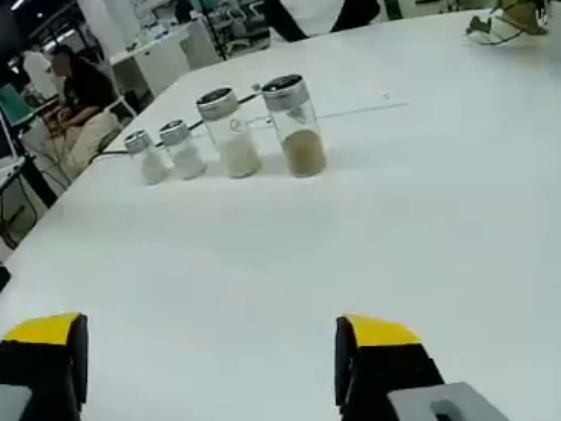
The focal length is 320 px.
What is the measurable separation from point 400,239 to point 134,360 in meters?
0.28

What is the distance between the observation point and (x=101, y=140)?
1.92 m

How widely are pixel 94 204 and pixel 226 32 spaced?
179.66 inches

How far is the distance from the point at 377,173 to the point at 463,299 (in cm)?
19.6

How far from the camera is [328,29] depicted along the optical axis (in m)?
1.01

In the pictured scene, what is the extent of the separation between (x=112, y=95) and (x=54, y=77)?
48.1 cm

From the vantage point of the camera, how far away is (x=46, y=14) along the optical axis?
3.95 m

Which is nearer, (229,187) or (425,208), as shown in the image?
(425,208)

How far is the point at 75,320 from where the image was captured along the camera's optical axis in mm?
91

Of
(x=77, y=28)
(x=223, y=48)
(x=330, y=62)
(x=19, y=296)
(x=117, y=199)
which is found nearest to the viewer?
(x=19, y=296)

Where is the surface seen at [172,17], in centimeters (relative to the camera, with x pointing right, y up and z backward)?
(-174.6, 333.7, -461.9)

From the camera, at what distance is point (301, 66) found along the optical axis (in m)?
0.78

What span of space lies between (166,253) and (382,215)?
0.850 ft

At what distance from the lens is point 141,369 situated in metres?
0.26

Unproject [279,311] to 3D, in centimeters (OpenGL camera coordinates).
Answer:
(0.2, -9.1, -28.3)

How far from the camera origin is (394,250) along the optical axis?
296 millimetres

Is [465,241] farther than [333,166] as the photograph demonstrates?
No

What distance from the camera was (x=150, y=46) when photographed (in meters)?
2.96

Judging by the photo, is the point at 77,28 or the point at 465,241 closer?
the point at 465,241

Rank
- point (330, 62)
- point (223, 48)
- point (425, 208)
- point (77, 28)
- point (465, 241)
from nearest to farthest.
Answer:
1. point (465, 241)
2. point (425, 208)
3. point (330, 62)
4. point (223, 48)
5. point (77, 28)

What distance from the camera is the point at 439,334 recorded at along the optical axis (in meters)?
0.22

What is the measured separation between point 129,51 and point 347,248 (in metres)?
3.96

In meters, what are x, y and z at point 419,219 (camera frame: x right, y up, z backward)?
(0.144, -0.012, -0.313)
